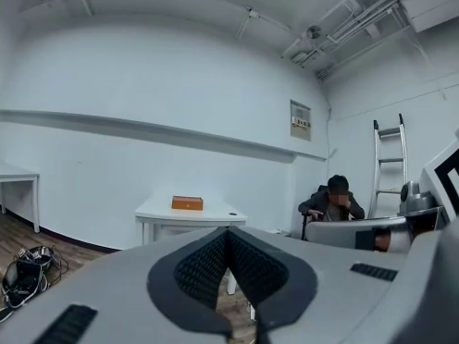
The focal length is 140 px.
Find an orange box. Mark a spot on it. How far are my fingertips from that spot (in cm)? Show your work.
Where the fingertips would meet: pixel (235, 223), depth ≈ 11.0 cm
Orange box: pixel (187, 203), depth ≈ 109.7 cm
Ahead = object depth − fingertip depth = 109.7 − 11.0 = 98.7 cm
Right of the fingertips ≈ -32.5 cm
Down from the fingertips ≈ 31.6 cm
Total distance = √(ahead² + right² + down²) = √(98.7² + (-32.5)² + 31.6²) = 108.6 cm
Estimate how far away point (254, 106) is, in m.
1.71
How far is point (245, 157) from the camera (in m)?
1.79
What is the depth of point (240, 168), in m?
1.75
